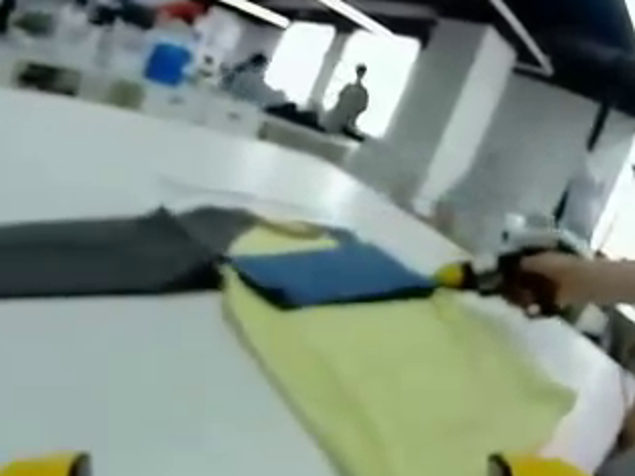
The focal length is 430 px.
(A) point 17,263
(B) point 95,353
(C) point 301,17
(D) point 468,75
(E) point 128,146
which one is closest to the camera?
(B) point 95,353

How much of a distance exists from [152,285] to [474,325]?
393mm

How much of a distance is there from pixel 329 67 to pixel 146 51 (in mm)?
4095

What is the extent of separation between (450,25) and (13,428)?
17.198 feet

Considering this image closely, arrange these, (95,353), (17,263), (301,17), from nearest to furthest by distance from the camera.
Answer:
(95,353)
(17,263)
(301,17)

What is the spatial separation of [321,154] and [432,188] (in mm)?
1910

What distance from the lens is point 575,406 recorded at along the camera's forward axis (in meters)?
0.42

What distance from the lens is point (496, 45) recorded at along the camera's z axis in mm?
4177

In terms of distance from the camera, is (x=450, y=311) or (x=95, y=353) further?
(x=450, y=311)

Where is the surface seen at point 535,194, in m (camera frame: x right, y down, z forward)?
(2.440, -0.526, 4.354)

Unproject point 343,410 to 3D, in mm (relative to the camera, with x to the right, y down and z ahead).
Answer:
(18, 110, 260)

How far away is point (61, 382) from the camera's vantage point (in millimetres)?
182

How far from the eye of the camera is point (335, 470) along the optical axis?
0.682ft

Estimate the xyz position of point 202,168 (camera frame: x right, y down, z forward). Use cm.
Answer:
(-19.5, -12.1, 71.0)

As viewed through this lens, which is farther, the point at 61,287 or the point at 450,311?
the point at 450,311

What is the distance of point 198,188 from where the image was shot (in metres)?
0.59

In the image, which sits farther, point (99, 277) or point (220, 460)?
point (99, 277)

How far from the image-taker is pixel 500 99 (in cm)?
478.1

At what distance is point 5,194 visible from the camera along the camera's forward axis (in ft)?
1.08

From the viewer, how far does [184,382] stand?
0.23 metres

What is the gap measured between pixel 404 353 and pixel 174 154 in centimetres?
54.8

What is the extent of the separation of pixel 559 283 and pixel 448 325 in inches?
6.54

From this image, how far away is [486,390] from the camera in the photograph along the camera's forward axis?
0.37 metres
